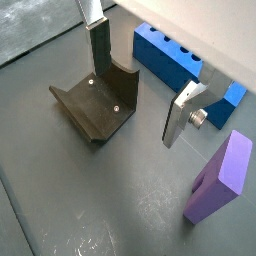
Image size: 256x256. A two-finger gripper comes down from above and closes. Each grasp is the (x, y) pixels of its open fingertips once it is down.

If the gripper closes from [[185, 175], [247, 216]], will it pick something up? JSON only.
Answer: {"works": true}

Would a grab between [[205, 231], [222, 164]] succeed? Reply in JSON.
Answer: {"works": false, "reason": "finger_hits_object"}

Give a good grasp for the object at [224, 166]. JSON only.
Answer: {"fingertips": [[212, 140], [229, 221]]}

